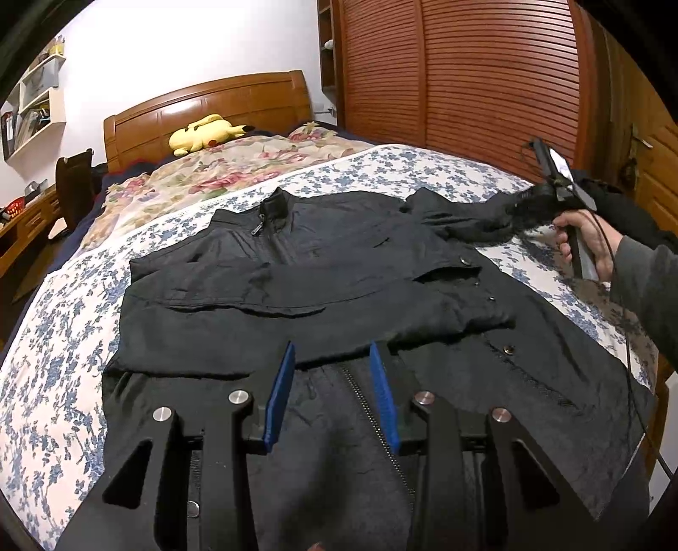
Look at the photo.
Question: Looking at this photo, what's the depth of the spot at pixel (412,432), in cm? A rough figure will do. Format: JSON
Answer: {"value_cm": 7}

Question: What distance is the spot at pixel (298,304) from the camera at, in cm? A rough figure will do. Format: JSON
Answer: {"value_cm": 26}

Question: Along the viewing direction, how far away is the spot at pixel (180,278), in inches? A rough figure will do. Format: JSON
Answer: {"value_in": 11}

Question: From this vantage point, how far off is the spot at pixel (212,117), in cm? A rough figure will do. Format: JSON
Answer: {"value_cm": 114}

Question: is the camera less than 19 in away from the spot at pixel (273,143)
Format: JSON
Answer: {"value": false}

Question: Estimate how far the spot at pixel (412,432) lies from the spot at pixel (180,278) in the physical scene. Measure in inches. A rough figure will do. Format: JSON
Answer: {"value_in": 12}

